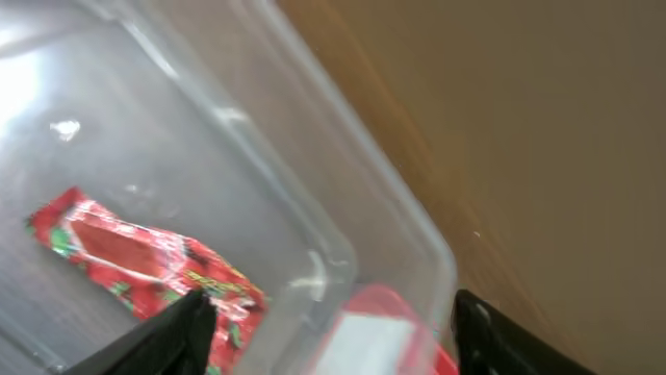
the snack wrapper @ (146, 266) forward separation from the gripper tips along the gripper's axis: 0.086 meters
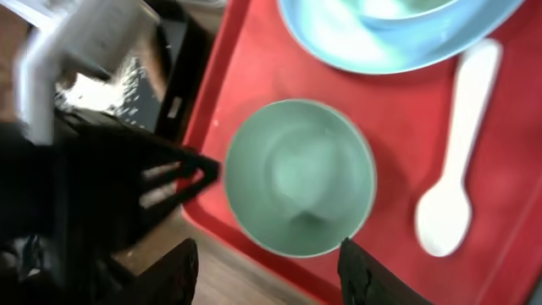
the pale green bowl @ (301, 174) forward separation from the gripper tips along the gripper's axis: 0.148 meters
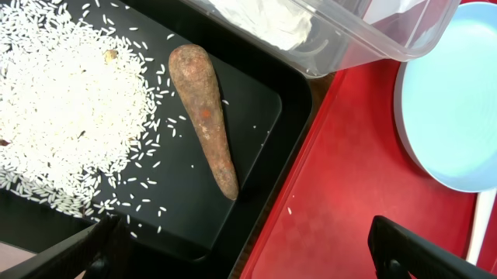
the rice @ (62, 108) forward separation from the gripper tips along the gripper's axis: 0.106 meters
